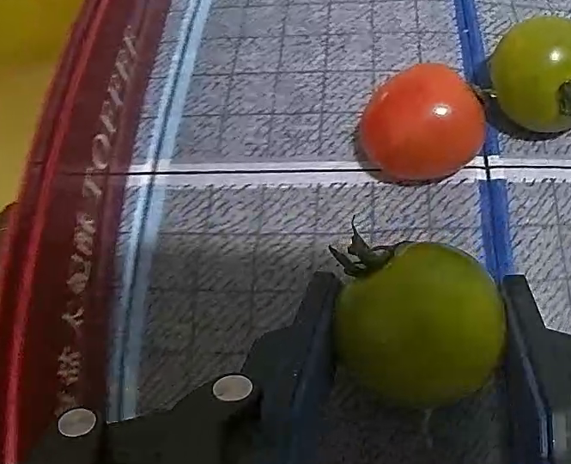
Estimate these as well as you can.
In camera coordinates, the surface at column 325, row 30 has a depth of 7.0 in.
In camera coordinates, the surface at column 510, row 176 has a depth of 5.8 in.
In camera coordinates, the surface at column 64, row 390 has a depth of 4.6 in.
